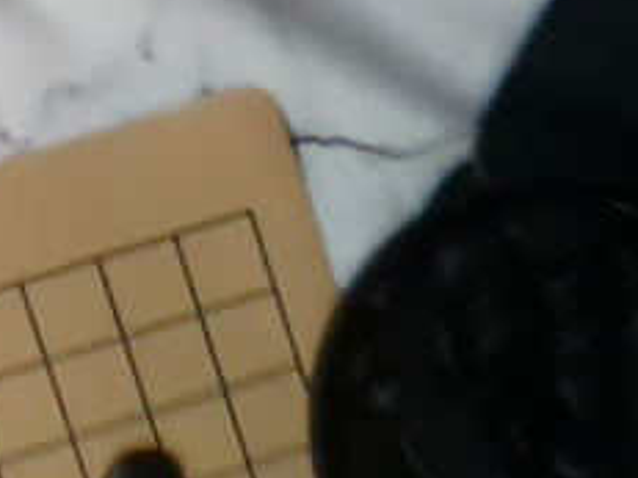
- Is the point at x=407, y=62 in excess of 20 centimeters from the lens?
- yep
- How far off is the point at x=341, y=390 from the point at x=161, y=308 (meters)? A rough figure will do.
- about 0.07 meters
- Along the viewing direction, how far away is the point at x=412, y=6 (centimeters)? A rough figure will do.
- about 36 centimeters
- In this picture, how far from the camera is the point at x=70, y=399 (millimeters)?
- about 355 millimeters
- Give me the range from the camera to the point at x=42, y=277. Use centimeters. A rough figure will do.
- about 35 centimeters
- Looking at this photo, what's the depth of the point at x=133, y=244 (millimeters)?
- about 356 millimeters
